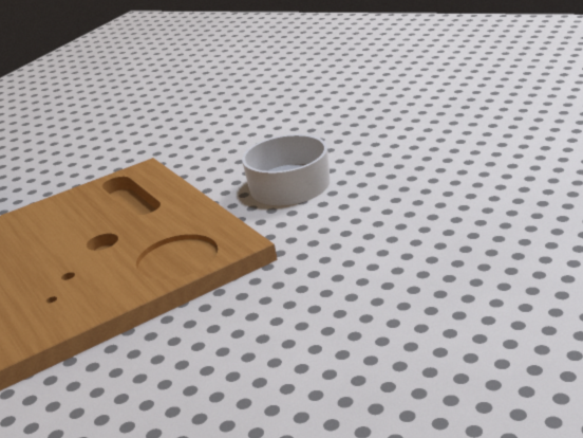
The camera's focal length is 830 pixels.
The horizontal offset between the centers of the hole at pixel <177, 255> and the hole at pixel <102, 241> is 53 millimetres.
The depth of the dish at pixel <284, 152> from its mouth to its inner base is 20 millimetres.
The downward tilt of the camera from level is 29°.
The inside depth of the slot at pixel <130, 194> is 10 millimetres.
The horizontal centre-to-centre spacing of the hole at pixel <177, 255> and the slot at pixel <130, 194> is 90 millimetres.
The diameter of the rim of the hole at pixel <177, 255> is 45 millimetres.
